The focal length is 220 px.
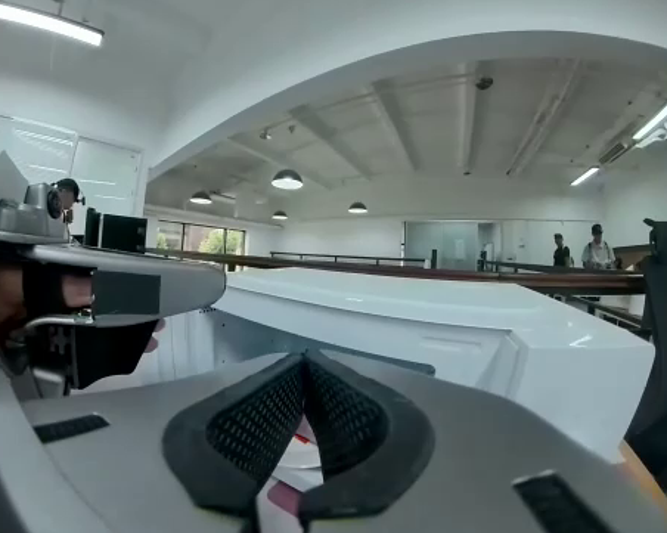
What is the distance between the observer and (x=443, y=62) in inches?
37.96

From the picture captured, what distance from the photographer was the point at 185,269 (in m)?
0.097

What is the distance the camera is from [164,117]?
92.20 inches

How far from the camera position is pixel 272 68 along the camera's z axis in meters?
1.330

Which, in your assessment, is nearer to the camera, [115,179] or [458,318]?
[458,318]

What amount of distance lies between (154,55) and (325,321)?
395.3cm

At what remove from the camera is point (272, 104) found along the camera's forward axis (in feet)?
4.670

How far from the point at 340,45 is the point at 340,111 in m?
2.415

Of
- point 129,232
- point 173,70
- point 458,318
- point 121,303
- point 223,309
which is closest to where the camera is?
point 121,303

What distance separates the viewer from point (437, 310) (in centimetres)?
15.3

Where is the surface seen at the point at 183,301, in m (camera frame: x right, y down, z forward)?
(-0.075, 0.020, 0.098)

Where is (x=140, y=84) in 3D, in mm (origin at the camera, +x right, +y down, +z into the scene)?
(-2718, -2560, 1853)

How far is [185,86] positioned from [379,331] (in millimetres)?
3709

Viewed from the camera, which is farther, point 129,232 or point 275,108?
point 275,108

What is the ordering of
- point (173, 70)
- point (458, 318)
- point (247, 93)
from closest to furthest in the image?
point (458, 318) < point (247, 93) < point (173, 70)

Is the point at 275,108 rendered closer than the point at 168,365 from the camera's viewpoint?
No

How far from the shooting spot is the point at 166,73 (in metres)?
1.981

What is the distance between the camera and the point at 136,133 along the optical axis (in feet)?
6.844

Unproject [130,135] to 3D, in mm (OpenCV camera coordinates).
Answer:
(-2799, -1779, 2020)

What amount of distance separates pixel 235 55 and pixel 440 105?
3056mm

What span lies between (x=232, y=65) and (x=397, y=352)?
8.962ft

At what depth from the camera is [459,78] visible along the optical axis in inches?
87.72

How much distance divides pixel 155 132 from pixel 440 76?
13.651ft
